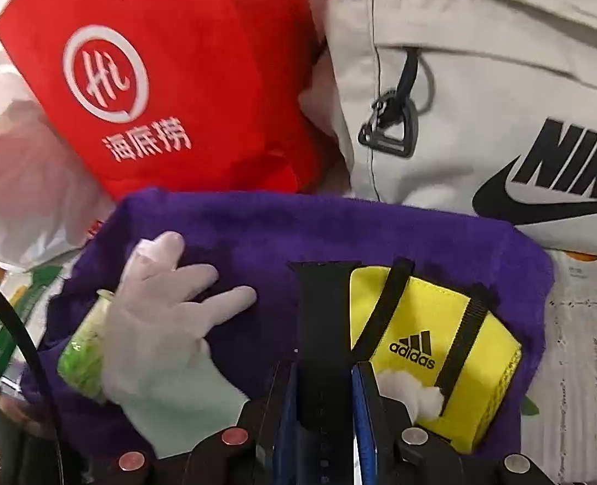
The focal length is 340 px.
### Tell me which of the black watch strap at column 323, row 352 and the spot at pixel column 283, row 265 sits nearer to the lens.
The black watch strap at column 323, row 352 is the nearer one.

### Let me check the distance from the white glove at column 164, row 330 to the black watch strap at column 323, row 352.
It comes to 9.6 centimetres.

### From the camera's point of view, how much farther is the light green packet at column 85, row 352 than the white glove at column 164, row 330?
It's 2.9 centimetres deeper.

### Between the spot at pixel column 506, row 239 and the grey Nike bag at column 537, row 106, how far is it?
Somewhere around 8.0 centimetres.

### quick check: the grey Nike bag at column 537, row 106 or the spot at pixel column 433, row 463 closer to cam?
The spot at pixel column 433, row 463 is in front.

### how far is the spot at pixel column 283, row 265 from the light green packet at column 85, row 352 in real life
Roughly 15.9 centimetres in a straight line.

